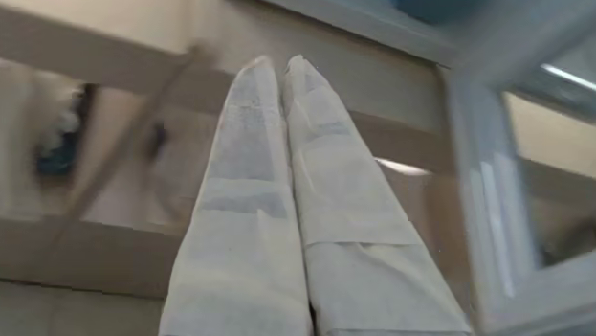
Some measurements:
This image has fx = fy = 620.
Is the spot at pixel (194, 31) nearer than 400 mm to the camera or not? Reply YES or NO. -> NO
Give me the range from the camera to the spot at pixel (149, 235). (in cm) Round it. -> 111 cm
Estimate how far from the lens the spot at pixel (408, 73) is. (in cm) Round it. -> 86 cm
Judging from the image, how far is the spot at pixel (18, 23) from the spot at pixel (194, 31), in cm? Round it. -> 18 cm
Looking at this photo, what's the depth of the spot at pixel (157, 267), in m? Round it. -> 1.25 m
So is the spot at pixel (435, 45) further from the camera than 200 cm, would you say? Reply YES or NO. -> NO
